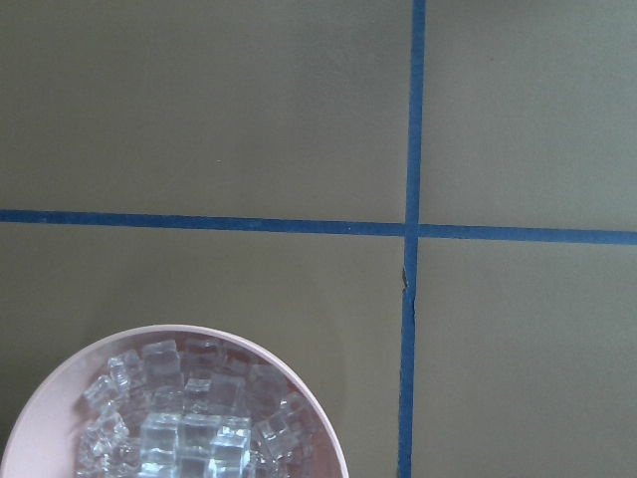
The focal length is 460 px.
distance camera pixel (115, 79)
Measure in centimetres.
roughly 37.0 centimeters
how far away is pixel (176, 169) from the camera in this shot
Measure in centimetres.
roughly 36.5 centimeters
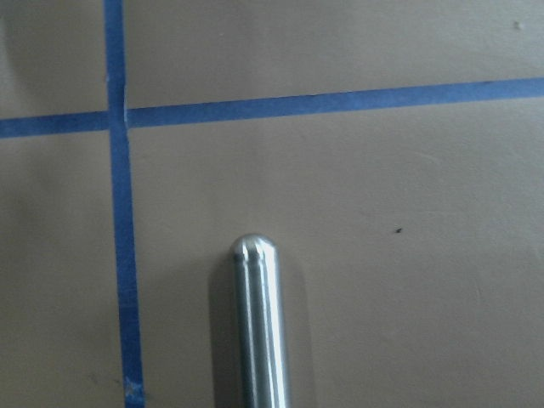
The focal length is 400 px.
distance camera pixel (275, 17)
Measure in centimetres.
roughly 20.0 centimeters
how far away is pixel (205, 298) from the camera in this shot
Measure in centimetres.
roughly 19.3 centimeters
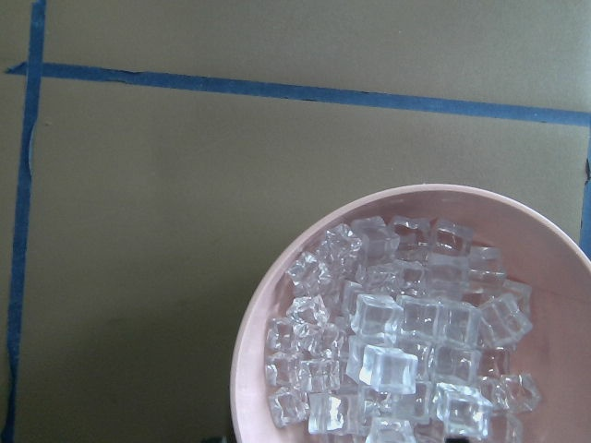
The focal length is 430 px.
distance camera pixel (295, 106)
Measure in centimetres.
roughly 30.4 centimeters
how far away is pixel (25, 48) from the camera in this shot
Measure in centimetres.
roughly 29.5 centimeters
